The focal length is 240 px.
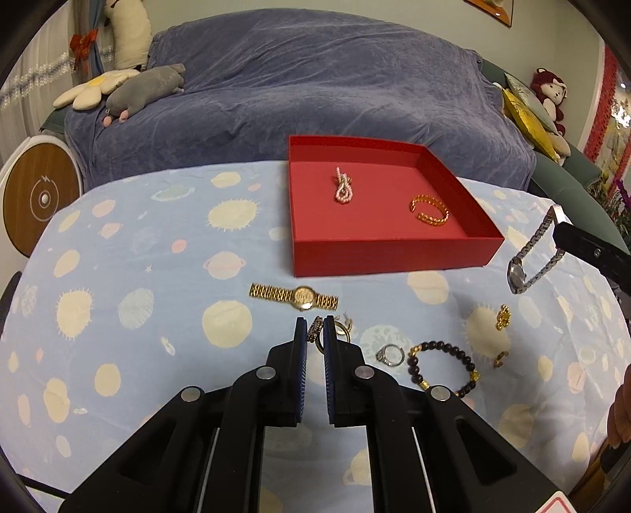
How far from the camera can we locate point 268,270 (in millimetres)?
232

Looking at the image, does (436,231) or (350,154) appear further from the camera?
(350,154)

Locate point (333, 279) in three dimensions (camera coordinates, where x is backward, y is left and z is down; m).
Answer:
(-0.231, -0.015, 0.014)

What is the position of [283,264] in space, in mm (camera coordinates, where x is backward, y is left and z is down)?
(-239, 33, -1)

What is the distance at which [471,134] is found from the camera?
75.3 centimetres

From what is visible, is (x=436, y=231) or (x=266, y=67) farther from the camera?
(x=266, y=67)

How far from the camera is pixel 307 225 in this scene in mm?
278

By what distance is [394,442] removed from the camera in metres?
0.048

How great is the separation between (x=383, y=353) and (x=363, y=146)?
323 mm

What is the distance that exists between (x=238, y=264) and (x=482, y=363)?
259 millimetres

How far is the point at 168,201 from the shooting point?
0.298m

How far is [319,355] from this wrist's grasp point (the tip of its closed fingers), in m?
0.064

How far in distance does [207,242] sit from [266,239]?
6.7 cm

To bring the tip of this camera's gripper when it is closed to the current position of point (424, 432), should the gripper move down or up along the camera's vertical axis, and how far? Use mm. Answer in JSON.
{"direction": "down", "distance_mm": 18}

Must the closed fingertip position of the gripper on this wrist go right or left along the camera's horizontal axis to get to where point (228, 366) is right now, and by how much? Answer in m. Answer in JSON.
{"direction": "left", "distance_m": 0.068}

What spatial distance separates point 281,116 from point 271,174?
0.494m

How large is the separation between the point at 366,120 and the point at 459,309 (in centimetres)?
73.4

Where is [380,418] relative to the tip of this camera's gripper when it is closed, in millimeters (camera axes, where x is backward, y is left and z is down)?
(73, -18, 8)

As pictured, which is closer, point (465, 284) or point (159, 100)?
point (465, 284)

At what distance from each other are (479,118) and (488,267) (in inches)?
44.20

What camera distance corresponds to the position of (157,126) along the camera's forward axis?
641 mm

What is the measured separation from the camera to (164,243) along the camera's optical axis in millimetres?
245

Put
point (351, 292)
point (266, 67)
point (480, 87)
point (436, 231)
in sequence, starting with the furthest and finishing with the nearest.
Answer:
point (480, 87)
point (266, 67)
point (436, 231)
point (351, 292)

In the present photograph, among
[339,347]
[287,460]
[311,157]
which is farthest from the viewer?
[311,157]

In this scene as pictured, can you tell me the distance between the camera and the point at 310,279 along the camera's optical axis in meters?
0.229

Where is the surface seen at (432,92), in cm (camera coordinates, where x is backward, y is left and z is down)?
(-90.4, -58.0, -86.8)

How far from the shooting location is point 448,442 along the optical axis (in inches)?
1.75
